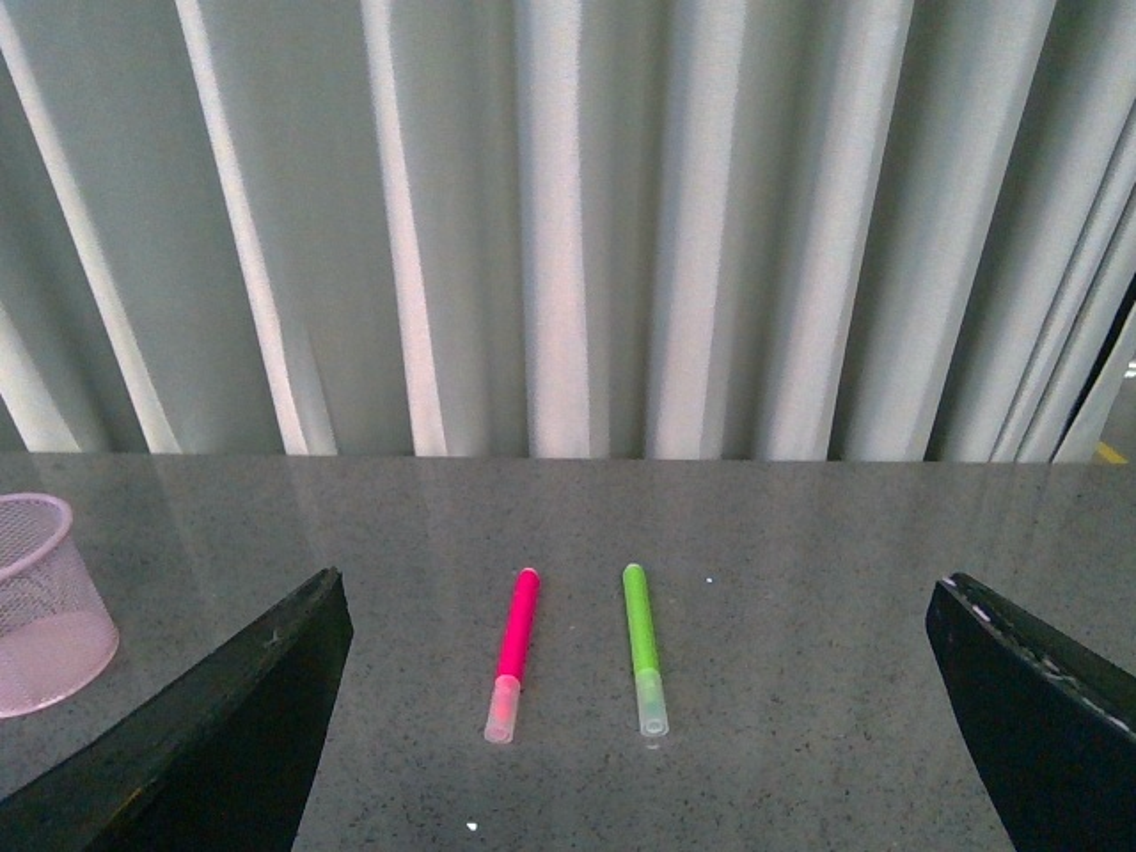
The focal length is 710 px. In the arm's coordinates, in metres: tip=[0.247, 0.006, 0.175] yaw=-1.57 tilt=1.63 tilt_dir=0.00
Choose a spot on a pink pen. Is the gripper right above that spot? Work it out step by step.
Pink pen: pixel (515, 646)
Where the gripper would land: below the image
Offset right in the image ~ -0.048 m
Offset up in the image ~ 0.252 m
Image right, in the arm's axes = (cos(yaw), sin(yaw)) = (cos(-1.57), sin(-1.57)) = (0.001, -1.000)
Image up, in the arm's axes = (-sin(yaw), cos(yaw)) = (1.000, 0.001)
Move = offset right * image right + offset up * image up = -0.048 * (0.001, -1.000) + 0.252 * (1.000, 0.001) = (0.252, 0.048) m
Goal = tip + move = (0.247, 0.006) + (0.252, 0.048) = (0.499, 0.054) m
Length of the move = sqrt(0.252**2 + 0.048**2) = 0.257 m
Lined up (within 0.02 m)? 0.257 >= 0.02, so no
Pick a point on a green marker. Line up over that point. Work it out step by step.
Green marker: pixel (645, 657)
Where the gripper would land: below the image
Offset right in the image ~ 0.032 m
Offset up in the image ~ 0.245 m
Image right, in the arm's axes = (cos(yaw), sin(yaw)) = (cos(-1.57), sin(-1.57)) = (0.001, -1.000)
Image up, in the arm's axes = (-sin(yaw), cos(yaw)) = (1.000, 0.001)
Move = offset right * image right + offset up * image up = 0.032 * (0.001, -1.000) + 0.245 * (1.000, 0.001) = (0.245, -0.032) m
Goal = tip + move = (0.247, 0.006) + (0.245, -0.032) = (0.492, -0.026) m
Length of the move = sqrt(0.245**2 + (-0.032)**2) = 0.247 m
Already lined up (within 0.02 m)? 0.247 >= 0.02, so no
